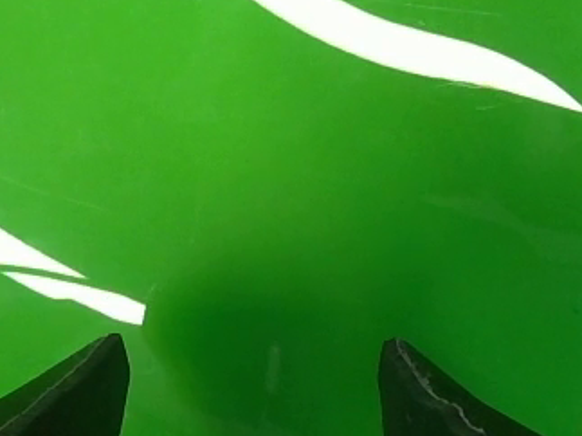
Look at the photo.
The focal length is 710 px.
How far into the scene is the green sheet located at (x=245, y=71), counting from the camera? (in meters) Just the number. 0.156
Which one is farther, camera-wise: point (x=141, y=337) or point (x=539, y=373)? point (x=141, y=337)
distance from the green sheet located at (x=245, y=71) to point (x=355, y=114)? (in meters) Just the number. 0.026
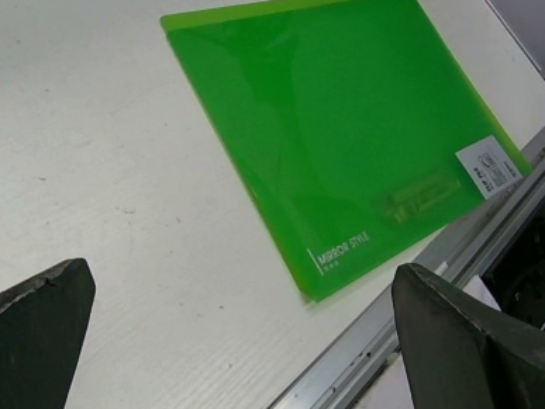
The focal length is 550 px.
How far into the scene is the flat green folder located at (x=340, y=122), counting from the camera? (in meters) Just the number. 0.477
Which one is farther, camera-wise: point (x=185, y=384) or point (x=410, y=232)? point (x=410, y=232)
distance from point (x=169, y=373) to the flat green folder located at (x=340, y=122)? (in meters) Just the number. 0.255
